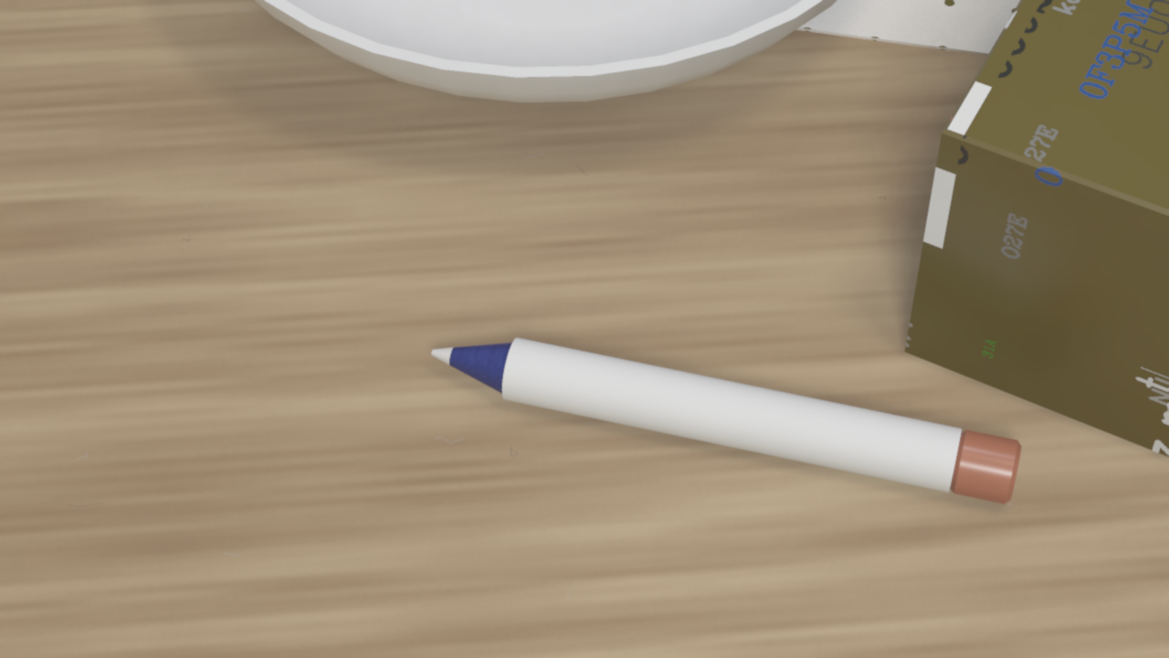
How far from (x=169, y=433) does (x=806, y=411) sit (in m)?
0.14

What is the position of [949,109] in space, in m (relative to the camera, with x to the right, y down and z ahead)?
(0.087, -0.053, 0.542)

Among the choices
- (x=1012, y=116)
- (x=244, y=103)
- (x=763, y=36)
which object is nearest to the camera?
(x=1012, y=116)

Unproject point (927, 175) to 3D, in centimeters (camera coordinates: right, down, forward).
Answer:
(8.0, -3.6, 52.9)

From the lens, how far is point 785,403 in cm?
47.1

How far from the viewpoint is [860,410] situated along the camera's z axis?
0.47m

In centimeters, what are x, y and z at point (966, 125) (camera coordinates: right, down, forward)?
(7.4, -4.0, 44.0)

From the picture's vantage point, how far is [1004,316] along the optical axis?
18.49 inches

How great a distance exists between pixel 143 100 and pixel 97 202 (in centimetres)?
3.4

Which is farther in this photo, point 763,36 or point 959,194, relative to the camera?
point 763,36

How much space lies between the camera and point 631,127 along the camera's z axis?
1.768ft

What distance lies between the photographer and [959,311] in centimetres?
47.5

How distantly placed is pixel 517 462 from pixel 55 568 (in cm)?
9.8

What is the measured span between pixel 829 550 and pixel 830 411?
0.094 ft

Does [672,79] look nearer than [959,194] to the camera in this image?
No

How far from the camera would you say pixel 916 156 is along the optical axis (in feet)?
1.75

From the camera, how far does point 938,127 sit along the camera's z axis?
0.54 meters

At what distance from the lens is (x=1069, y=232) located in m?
0.44

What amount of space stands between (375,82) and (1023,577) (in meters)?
0.20

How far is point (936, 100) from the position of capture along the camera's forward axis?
544 mm

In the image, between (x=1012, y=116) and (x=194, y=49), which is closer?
(x=1012, y=116)

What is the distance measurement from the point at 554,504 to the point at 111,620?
0.09 m

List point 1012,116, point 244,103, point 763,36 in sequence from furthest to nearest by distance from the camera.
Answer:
1. point 244,103
2. point 763,36
3. point 1012,116
